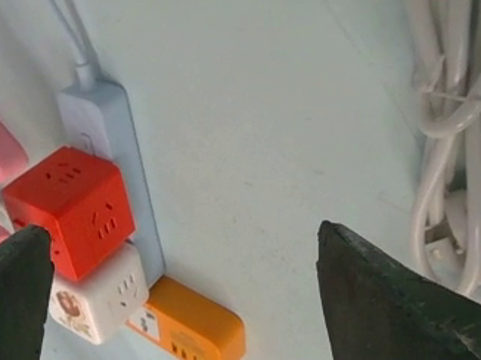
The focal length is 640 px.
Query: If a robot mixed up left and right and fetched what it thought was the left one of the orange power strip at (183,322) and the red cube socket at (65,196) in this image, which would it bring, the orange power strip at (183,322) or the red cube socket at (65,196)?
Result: The orange power strip
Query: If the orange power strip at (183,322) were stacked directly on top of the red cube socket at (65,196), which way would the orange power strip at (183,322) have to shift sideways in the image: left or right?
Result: Left
